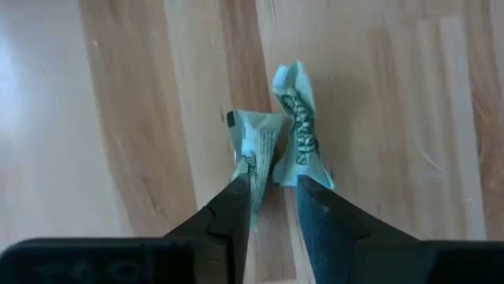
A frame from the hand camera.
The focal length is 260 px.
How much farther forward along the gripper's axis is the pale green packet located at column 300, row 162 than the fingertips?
5 mm
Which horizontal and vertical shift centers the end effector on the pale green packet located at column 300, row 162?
Right: 10 mm, up: 10 mm
